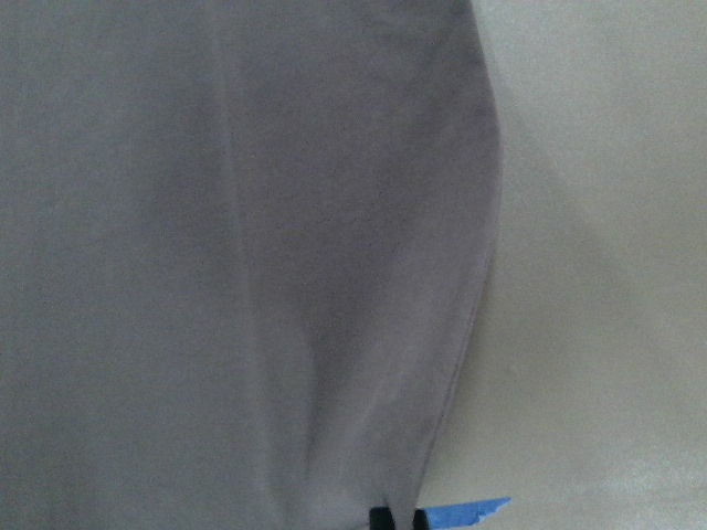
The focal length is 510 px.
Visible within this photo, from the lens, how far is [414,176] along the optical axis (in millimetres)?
224

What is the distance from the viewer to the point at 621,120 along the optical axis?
0.21m

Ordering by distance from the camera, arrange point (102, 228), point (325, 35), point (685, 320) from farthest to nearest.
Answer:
1. point (102, 228)
2. point (325, 35)
3. point (685, 320)

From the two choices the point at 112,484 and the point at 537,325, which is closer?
the point at 537,325

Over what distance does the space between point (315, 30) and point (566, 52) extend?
108mm

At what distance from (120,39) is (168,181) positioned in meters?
0.07

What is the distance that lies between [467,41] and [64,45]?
0.648 feet

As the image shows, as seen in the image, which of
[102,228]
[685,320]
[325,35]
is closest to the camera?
[685,320]

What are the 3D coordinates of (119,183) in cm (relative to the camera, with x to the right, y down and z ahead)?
(-11.5, -3.9, 25.0)

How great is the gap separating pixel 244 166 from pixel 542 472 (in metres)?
0.19

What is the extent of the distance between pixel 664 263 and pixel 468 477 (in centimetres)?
12.1

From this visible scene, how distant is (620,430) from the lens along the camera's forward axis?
8.30 inches

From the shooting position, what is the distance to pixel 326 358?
0.747 ft

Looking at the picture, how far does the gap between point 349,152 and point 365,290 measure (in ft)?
0.20

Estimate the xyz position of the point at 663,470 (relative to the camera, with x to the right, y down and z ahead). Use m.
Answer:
(0.126, 0.085, 0.208)

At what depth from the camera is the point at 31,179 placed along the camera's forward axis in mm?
259

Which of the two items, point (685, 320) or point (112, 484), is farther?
point (112, 484)

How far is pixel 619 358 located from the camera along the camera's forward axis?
0.21 metres

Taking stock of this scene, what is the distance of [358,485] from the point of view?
8.22 inches

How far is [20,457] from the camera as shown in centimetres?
26.3

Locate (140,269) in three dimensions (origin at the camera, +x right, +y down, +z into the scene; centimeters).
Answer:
(-10.4, 0.3, 24.8)

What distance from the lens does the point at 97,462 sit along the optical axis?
254 millimetres

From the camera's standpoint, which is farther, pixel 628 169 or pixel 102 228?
pixel 102 228
